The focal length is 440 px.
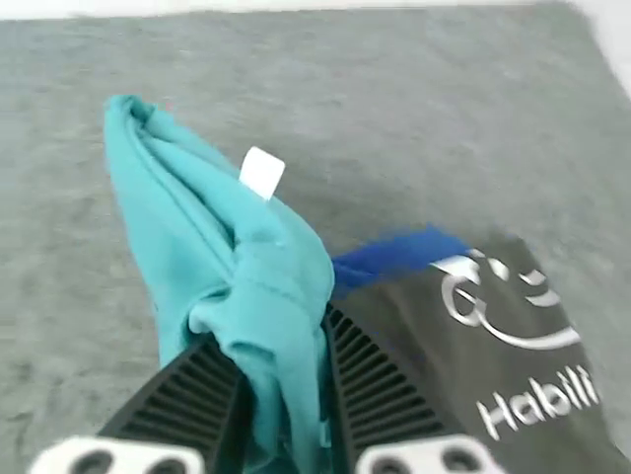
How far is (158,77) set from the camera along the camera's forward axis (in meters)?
0.36

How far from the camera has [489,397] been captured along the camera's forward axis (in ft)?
0.81

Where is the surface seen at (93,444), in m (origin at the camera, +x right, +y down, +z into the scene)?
(-0.038, 0.034, 0.073)

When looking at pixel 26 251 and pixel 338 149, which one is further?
pixel 338 149

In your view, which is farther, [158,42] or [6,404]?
[158,42]

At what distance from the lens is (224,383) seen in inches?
3.77

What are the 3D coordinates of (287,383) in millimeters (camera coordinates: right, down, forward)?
(-9, 33, 101)

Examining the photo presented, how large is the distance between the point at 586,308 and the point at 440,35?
278 millimetres

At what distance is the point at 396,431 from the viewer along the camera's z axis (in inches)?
3.27

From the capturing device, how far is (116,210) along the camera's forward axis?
0.31 m

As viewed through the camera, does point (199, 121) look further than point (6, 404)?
Yes

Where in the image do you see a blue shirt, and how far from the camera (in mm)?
(394, 252), 297 mm

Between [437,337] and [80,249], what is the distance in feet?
0.77

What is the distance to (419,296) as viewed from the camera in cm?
24.4

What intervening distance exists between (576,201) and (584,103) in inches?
4.45

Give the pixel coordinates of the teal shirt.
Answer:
(238,268)

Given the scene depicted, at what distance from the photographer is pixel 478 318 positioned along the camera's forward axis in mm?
254

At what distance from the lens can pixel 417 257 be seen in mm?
296

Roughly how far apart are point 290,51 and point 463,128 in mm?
166
